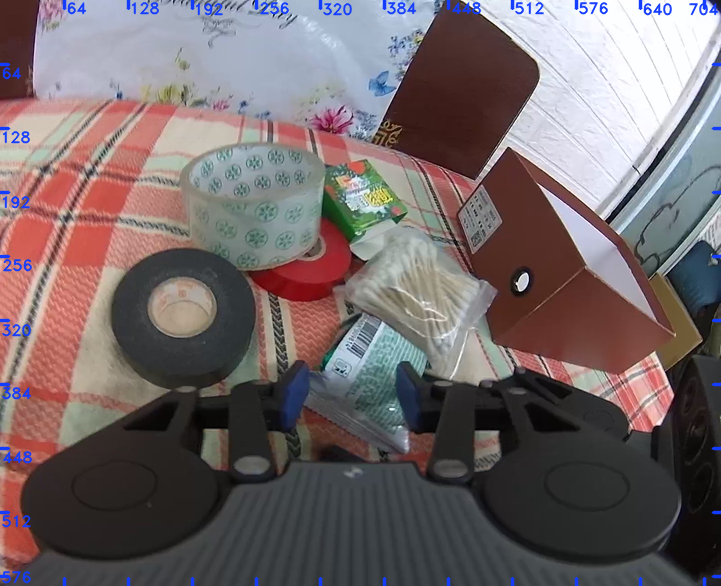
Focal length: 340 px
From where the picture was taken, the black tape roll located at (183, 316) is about 0.150 m away.
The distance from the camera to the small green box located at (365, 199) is 0.240 m.
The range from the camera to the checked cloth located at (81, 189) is 0.170 m.
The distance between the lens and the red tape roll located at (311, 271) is 0.198 m.
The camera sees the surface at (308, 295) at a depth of 0.199 m.
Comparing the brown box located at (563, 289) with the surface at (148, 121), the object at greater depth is the surface at (148, 121).
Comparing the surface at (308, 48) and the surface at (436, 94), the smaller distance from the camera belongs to the surface at (308, 48).
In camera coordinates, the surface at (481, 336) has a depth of 0.257 m.
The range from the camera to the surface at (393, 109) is 0.386 m.
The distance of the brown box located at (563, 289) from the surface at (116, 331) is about 0.268 m.
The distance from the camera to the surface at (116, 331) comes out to 0.125 m.
